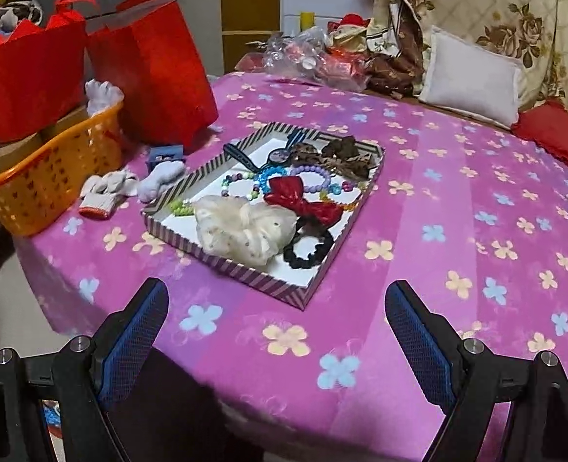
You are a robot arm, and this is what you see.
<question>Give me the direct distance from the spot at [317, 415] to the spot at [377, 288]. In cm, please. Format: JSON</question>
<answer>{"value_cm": 15.1}</answer>
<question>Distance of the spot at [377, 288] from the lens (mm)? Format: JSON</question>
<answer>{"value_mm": 312}</answer>
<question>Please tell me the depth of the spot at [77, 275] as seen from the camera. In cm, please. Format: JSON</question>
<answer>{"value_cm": 31.0}</answer>
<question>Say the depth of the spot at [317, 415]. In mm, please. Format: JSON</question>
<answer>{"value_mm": 213}</answer>
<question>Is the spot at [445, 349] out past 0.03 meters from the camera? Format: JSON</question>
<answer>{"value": true}</answer>
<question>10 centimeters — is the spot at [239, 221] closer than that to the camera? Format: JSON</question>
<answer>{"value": false}</answer>
